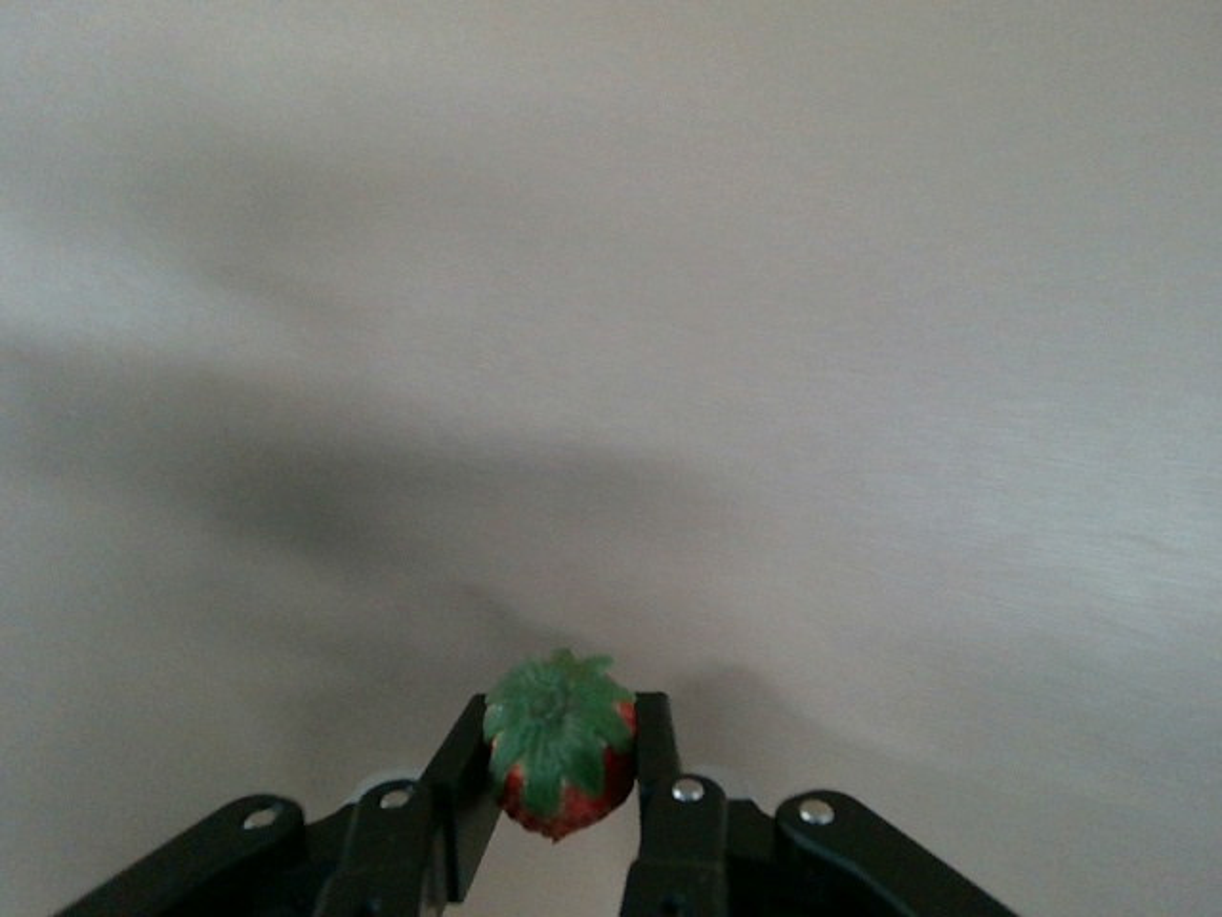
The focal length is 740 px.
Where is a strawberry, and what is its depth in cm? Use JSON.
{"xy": [558, 761], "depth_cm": 11.6}
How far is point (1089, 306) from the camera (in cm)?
19.0
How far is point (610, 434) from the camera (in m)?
0.213
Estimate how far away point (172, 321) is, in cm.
24.1
